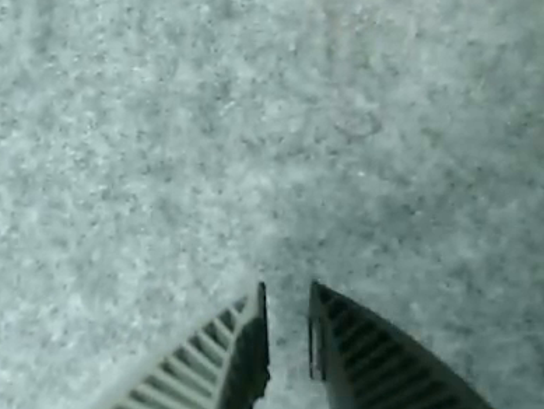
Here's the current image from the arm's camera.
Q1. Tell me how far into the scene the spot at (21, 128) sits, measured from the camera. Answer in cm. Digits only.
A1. 14

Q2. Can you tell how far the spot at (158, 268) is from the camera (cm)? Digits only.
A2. 14

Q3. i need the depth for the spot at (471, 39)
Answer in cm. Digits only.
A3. 13

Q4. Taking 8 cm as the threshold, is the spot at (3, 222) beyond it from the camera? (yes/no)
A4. Yes

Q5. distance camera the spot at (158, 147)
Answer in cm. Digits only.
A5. 14

